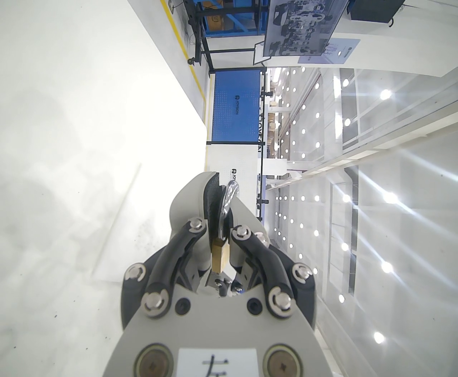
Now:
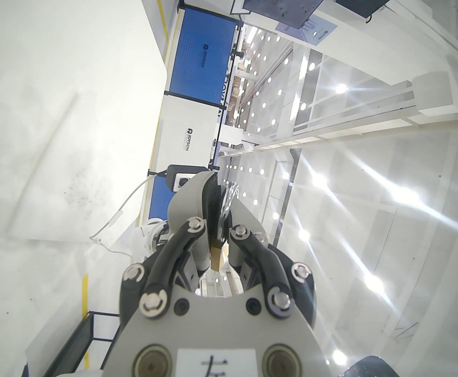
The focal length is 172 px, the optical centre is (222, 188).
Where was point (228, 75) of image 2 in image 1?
[261, 114]
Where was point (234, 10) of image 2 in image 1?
[256, 60]
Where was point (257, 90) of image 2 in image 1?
[293, 119]
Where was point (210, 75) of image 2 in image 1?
[245, 119]
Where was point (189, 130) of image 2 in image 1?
[233, 170]
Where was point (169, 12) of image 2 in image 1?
[203, 79]
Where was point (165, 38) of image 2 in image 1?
[203, 99]
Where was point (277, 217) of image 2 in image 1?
[347, 248]
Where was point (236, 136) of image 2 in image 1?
[280, 167]
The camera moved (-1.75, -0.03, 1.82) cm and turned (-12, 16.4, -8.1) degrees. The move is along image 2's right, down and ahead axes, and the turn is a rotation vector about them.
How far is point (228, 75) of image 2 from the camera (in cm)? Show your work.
In image 1: (261, 114)
Lens distortion: small
Without the rotation = (261, 114) rotated by (12, -16.4, 8.1) degrees = (226, 73)
Disparity in x = 226 − 228 = -2 px, too small to triangulate
Estimated depth ≈ 308.2 cm
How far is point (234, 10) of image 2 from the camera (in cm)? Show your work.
In image 1: (256, 60)
Lens distortion: too large to triangulate
Estimated depth ≈ 228.3 cm
